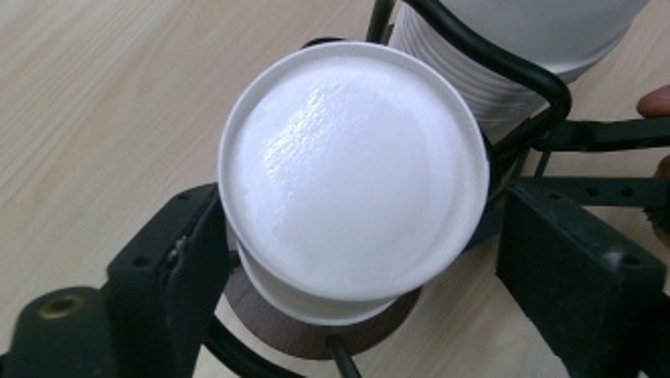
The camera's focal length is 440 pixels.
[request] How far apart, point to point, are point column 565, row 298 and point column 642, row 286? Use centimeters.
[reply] 1.4 centimetres.
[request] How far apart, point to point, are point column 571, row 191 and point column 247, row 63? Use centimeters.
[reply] 18.5 centimetres.
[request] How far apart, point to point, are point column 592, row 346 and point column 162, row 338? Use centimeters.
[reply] 6.9 centimetres.
